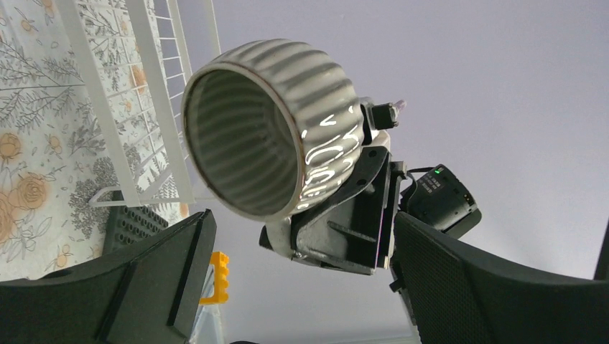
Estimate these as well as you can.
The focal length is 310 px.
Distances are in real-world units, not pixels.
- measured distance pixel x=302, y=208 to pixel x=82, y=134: 28 cm.
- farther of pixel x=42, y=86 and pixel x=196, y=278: Pixel x=42, y=86.
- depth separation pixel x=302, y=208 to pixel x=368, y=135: 12 cm.
